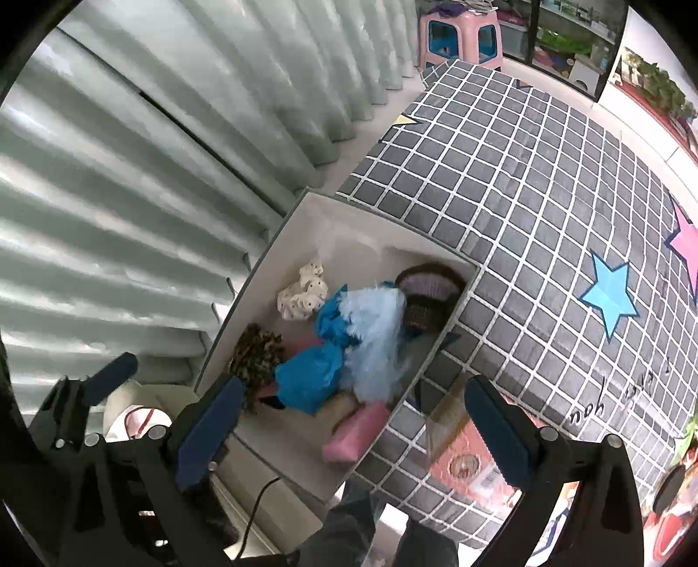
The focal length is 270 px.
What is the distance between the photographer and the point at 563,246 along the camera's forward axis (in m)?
0.281

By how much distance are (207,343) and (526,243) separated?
3.832ft

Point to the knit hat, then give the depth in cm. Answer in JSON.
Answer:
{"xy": [428, 297], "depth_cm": 27.0}

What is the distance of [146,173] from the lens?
45.8 centimetres

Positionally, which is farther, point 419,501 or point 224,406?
point 419,501

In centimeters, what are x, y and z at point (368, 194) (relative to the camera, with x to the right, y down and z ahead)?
(2.4, -14.8, 36.5)

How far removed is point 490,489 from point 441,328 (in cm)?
16.5

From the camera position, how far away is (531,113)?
1.032 ft

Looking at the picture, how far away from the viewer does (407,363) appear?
0.266 meters

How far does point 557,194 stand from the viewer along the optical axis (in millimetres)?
291

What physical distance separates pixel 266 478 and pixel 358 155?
1272mm

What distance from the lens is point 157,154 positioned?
1.572ft

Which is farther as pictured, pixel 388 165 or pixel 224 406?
pixel 388 165

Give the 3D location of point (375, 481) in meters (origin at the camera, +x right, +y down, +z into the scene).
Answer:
(0.031, 0.236, 0.286)

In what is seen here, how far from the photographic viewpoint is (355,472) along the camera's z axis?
296 mm

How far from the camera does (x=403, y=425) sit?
30.1 centimetres

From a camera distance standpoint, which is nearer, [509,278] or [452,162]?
[509,278]

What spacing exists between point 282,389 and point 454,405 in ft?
0.557
